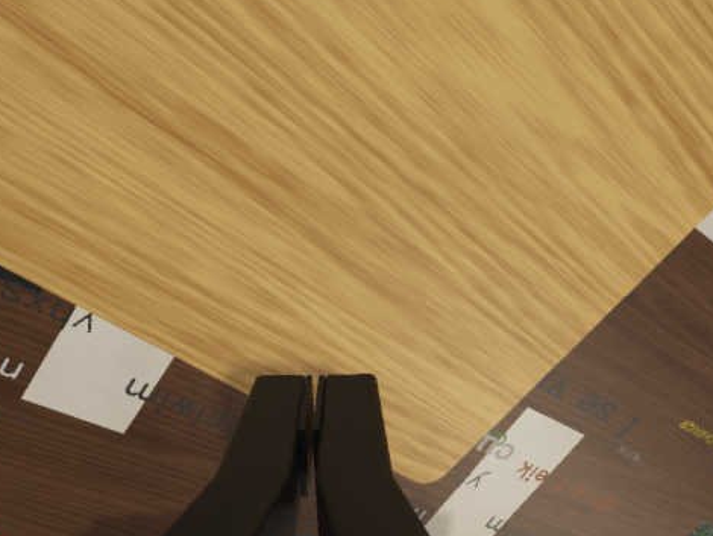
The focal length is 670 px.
* **farther from viewpoint point (35,510) vs point (17,198):** point (35,510)
* **nearest to cam (point (477,415)|point (298,219)):** point (298,219)
* **farther from camera (point (562,3) vs point (150,471)):** point (150,471)
* **point (515,158) distance from viewpoint:** 8.9 inches
